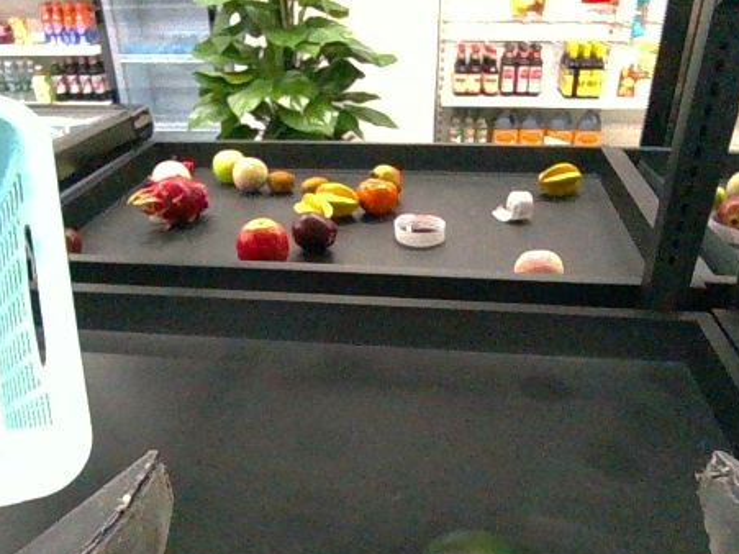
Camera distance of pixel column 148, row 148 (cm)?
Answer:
Roughly 162.5 centimeters.
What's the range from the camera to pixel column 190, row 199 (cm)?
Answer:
It's roughly 133.4 centimeters from the lens.
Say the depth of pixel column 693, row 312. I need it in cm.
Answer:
Around 92.0 centimeters.
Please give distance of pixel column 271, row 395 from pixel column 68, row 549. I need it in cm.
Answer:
About 78.4 centimeters.
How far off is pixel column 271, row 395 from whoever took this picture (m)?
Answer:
Somewhere near 0.842 meters.
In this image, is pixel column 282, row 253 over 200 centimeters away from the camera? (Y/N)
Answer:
N.
